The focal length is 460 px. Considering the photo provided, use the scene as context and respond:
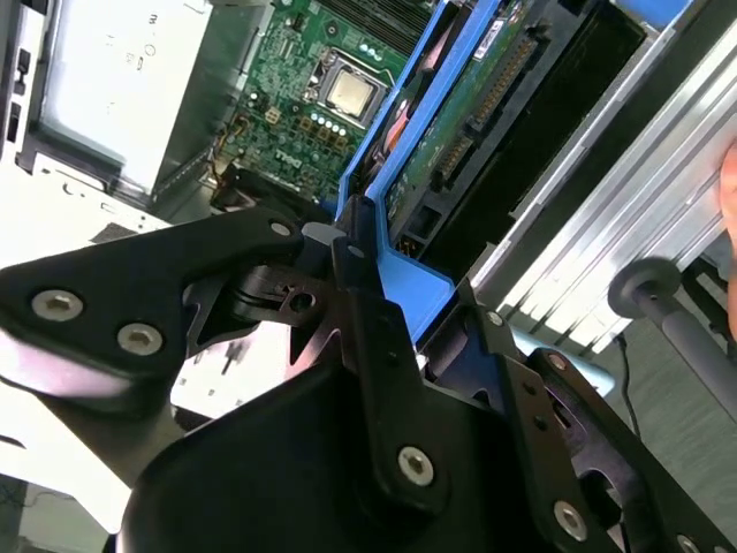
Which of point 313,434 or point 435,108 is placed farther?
point 435,108

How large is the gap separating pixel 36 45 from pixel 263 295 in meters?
0.27

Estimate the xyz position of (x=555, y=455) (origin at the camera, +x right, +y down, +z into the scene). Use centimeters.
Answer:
(3.3, 3.2, 8.0)

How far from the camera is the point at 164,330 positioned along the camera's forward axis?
0.232 feet

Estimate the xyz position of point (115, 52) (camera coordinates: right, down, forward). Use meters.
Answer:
(-0.151, -0.133, 0.271)

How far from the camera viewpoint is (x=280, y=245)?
10.5cm

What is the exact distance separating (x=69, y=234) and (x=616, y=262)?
1.756 ft

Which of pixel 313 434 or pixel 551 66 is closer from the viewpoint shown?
pixel 313 434

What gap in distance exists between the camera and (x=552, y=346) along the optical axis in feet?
1.86

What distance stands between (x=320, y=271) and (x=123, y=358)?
0.188 feet

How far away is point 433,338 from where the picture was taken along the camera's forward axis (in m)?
0.13

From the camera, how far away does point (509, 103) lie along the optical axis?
12.2cm

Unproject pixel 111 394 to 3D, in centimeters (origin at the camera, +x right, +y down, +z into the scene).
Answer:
(-3.6, 1.7, 6.4)

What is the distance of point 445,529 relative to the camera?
65mm

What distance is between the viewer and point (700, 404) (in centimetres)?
180.4

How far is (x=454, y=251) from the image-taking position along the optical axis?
0.464ft

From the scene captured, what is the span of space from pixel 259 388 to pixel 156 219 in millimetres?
369

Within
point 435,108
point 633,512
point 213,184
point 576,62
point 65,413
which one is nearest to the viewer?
point 65,413

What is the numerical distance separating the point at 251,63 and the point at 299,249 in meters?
0.35

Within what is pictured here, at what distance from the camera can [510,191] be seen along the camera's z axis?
0.13m

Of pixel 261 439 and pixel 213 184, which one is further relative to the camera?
pixel 213 184

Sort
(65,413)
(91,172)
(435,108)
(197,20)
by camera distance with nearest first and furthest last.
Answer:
1. (65,413)
2. (435,108)
3. (197,20)
4. (91,172)

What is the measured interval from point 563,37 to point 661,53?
0.20 meters
